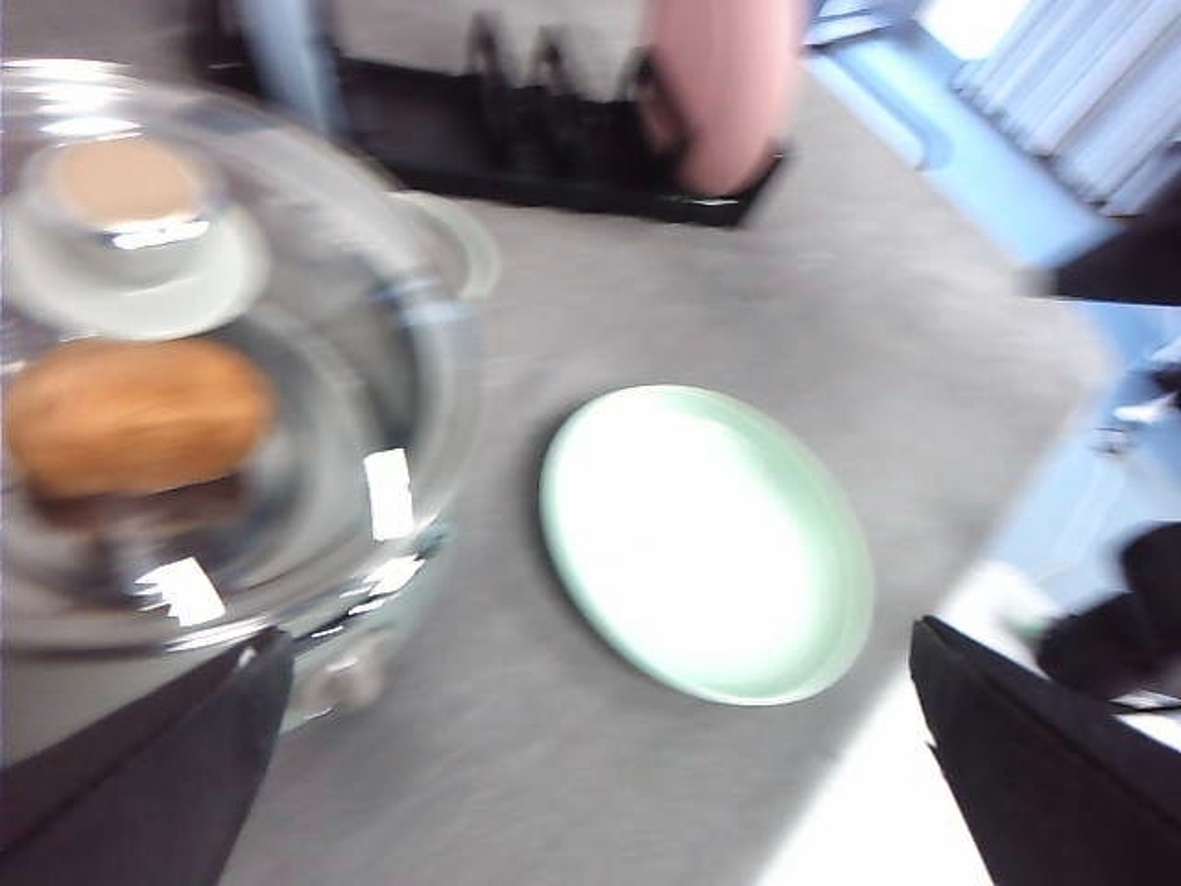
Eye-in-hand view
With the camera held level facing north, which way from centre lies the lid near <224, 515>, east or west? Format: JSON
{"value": "west"}
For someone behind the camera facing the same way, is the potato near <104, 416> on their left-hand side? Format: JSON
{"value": "yes"}
